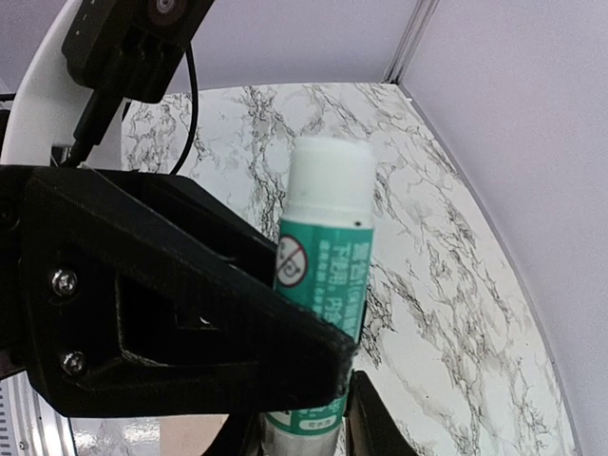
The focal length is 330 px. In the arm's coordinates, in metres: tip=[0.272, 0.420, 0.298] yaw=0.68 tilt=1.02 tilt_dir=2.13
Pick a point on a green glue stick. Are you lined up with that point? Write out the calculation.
Green glue stick: at (324, 252)
Going straight down, the gripper lands at: (299, 392)
Offset right in the picture ≈ -0.006 m (as if seen from straight overhead; perspective puts the point's pixel right of the landing spot)
Offset up in the picture ≈ 0.021 m
Picture right, in the arm's axes = (cos(yaw), sin(yaw)) = (cos(0.68), sin(0.68)) = (0.778, 0.629)
Picture up, in the arm's axes = (-sin(yaw), cos(yaw)) = (-0.629, 0.778)
Move = offset right · picture right + offset up · picture up = -0.006 · (0.778, 0.629) + 0.021 · (-0.629, 0.778) = (-0.018, 0.013) m
Target = tip + move = (0.272, 0.420) + (-0.018, 0.013) = (0.254, 0.433) m
Distance to move = √((-0.018)² + 0.013²) = 0.022 m
Lined up (within 0.02 m)? 0.022 ≥ 0.02, so no
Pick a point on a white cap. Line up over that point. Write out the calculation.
White cap: at (332, 171)
Going straight down, the gripper lands at: (299, 392)
Offset right in the picture ≈ -0.006 m (as if seen from straight overhead; perspective puts the point's pixel right of the landing spot)
Offset up in the picture ≈ 0.033 m
Picture right, in the arm's axes = (cos(yaw), sin(yaw)) = (cos(0.68), sin(0.68)) = (0.778, 0.629)
Picture up, in the arm's axes = (-sin(yaw), cos(yaw)) = (-0.629, 0.778)
Move = offset right · picture right + offset up · picture up = -0.006 · (0.778, 0.629) + 0.033 · (-0.629, 0.778) = (-0.025, 0.022) m
Target = tip + move = (0.272, 0.420) + (-0.025, 0.022) = (0.247, 0.442) m
Distance to move = √((-0.025)² + 0.022²) = 0.033 m
Lined up already (within 0.02 m)? 0.033 ≥ 0.02, so no
